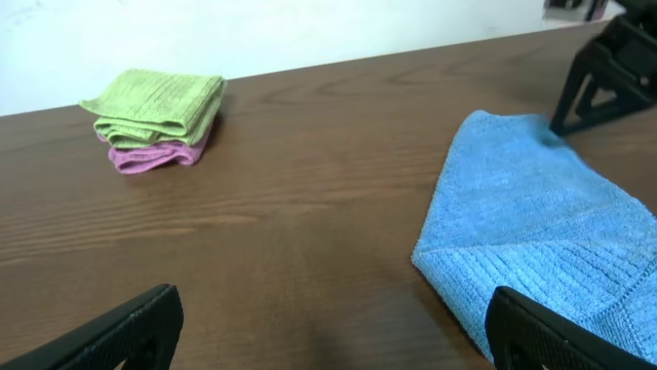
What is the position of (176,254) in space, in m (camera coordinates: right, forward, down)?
(-0.142, 0.303, 0.063)

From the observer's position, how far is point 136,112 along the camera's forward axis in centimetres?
37.9

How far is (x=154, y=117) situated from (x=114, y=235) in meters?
0.136

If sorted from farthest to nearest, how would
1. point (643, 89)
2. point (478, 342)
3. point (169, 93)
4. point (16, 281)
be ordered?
point (169, 93) → point (16, 281) → point (643, 89) → point (478, 342)

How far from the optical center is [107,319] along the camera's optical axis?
0.230 feet

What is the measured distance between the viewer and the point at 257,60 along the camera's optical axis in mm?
596

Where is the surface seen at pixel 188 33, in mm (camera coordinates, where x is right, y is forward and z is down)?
(-241, 559, -257)

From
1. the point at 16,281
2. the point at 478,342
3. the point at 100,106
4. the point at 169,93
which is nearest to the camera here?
the point at 478,342

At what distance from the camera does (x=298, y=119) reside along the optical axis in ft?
1.518

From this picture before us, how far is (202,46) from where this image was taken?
22.55 inches

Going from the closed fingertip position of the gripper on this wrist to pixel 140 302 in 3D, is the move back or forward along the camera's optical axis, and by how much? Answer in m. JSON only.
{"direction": "back", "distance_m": 0.017}

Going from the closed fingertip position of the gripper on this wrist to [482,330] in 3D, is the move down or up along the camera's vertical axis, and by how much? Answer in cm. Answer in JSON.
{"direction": "down", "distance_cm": 5.6}

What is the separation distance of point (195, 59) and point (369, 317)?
0.537 m

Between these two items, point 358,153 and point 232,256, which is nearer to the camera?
point 232,256

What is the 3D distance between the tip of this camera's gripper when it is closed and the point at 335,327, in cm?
15.9

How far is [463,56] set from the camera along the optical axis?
56.5 centimetres

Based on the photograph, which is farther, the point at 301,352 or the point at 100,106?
the point at 100,106

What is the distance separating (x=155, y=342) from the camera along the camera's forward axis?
8.3 centimetres

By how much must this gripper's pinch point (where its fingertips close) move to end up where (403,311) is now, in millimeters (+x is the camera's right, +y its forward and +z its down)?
(54, 147, 58)

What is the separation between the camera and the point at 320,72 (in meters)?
0.576

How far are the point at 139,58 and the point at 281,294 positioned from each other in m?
0.523

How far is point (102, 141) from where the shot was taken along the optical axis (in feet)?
1.557

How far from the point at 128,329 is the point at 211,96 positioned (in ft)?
1.366

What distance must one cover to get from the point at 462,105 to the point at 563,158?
0.149 m

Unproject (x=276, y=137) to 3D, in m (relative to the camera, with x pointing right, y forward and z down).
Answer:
(-0.071, 0.434, -0.063)

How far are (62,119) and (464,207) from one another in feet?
2.054
